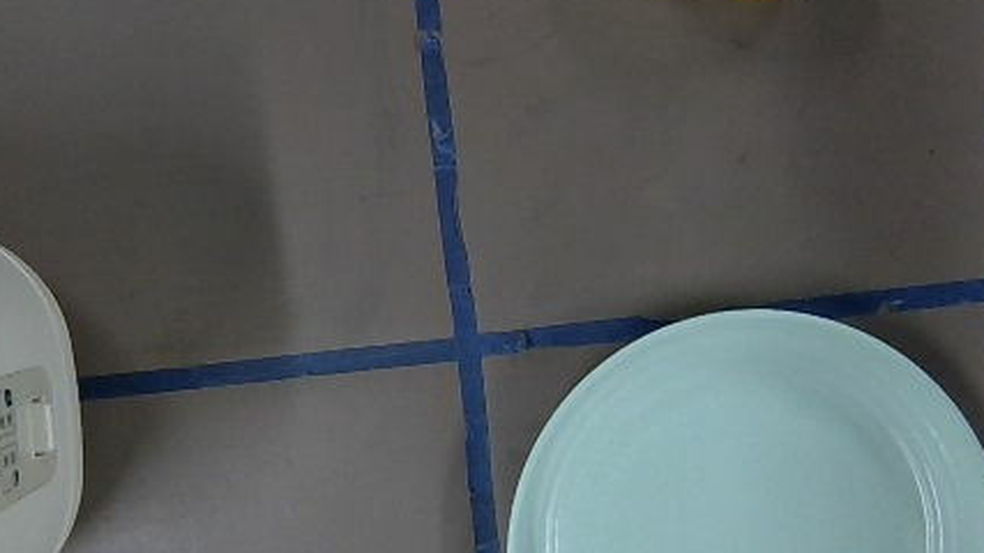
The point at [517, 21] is 0.0 centimetres above the table.
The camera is 45.9 centimetres above the table.
